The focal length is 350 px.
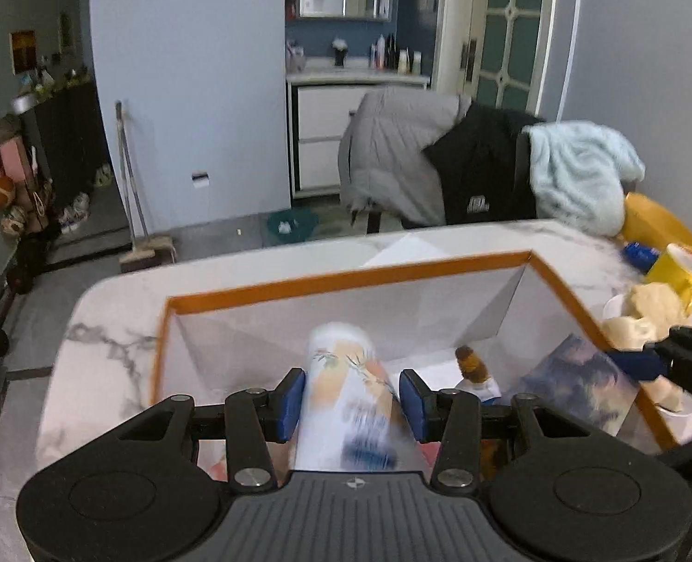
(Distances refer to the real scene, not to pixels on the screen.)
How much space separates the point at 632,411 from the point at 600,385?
8.2 cm

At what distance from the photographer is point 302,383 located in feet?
0.415

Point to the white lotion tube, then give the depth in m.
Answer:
(350,401), 0.119 m

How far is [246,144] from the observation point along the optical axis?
1553 mm

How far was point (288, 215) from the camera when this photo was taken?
71.73 inches

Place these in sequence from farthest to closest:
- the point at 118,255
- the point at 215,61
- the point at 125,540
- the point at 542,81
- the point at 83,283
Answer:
the point at 118,255
the point at 83,283
the point at 215,61
the point at 542,81
the point at 125,540

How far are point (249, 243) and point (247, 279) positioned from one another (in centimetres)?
131.7

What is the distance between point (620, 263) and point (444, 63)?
1.512 m

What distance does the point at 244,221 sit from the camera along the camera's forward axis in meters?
1.787

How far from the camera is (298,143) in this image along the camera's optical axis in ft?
5.516

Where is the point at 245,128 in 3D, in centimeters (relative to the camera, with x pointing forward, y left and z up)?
(150.0, 48.3, 73.1)

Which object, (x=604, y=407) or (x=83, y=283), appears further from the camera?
(x=83, y=283)

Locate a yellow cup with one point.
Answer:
[674, 271]

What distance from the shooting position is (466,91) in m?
1.555

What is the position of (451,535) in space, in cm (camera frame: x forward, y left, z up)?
(4.4, -1.7, -4.2)

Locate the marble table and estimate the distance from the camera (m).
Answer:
(109, 318), 0.343 m

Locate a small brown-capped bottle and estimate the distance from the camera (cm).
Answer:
(471,363), 22.5 cm

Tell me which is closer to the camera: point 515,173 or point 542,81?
point 515,173

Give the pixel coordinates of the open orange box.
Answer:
(355, 275)

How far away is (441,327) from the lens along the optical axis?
29.7 centimetres

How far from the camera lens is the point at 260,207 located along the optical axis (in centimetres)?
180.6

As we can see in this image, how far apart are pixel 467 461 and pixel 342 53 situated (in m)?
2.219
